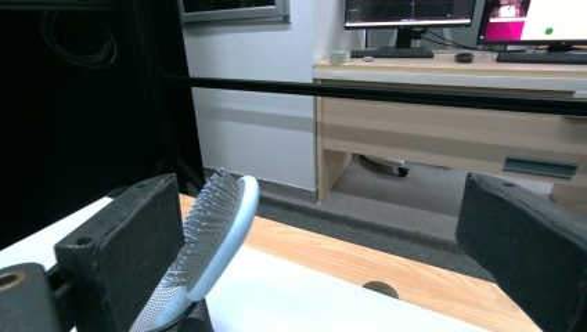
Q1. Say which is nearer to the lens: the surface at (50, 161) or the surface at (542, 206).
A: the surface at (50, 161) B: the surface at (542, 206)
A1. B: the surface at (542, 206)

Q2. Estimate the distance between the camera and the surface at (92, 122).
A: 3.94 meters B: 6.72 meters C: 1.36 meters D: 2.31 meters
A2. C: 1.36 meters

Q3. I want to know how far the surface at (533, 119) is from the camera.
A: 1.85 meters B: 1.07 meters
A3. B: 1.07 meters

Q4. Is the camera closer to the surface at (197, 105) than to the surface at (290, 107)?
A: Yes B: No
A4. B: No

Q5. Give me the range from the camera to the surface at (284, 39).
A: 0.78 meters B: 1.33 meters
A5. B: 1.33 meters

